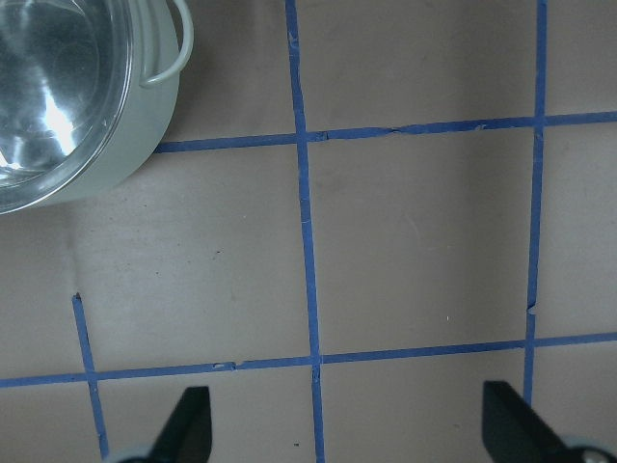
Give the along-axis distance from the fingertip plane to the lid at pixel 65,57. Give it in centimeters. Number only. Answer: 23.9
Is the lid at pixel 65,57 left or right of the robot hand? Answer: left
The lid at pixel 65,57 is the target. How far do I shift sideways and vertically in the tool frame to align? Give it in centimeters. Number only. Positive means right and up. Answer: (-22.1, 18.0)
